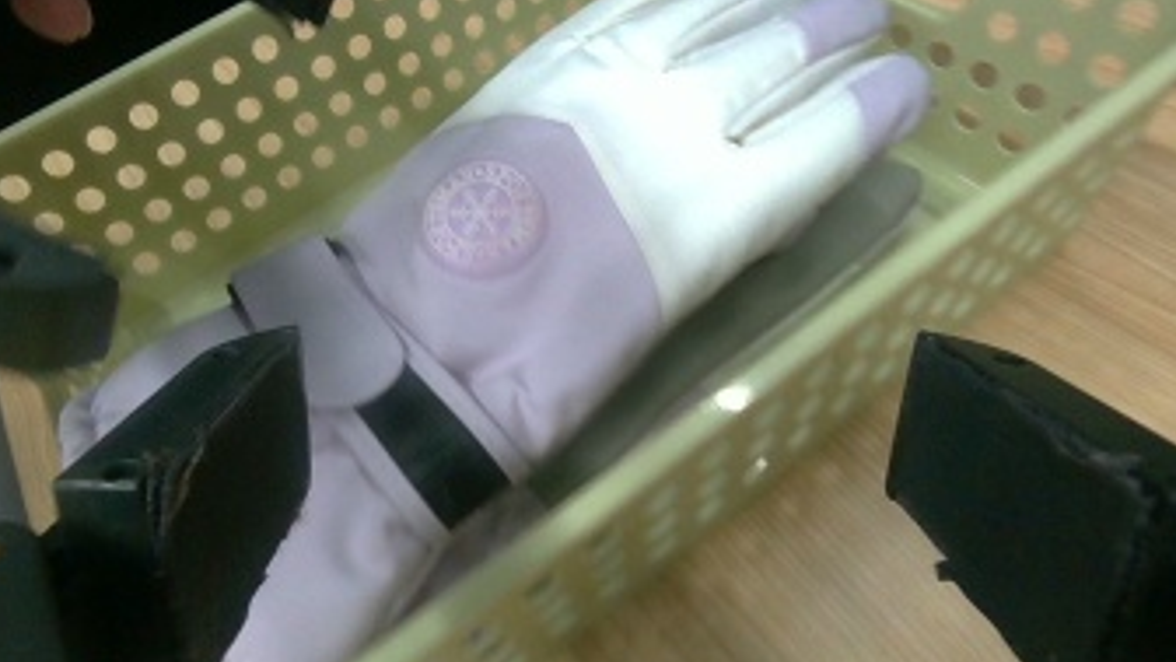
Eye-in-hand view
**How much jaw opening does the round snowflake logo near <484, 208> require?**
around 27 mm

